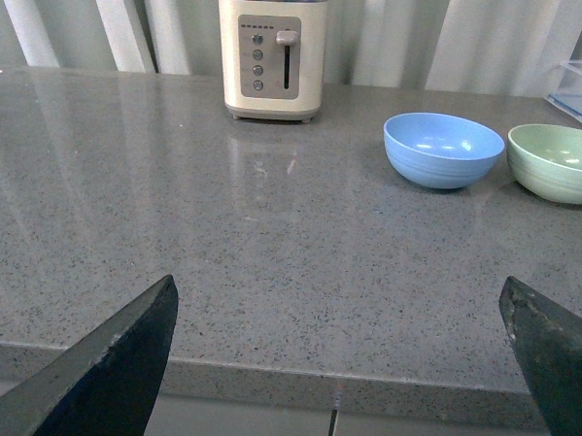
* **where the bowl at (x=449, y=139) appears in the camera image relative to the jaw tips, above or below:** Above.
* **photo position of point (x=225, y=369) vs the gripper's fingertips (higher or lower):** Lower.
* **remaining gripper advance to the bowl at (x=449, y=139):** 38.7 cm.
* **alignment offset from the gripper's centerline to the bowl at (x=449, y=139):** Right by 18.1 cm, down by 9.8 cm.
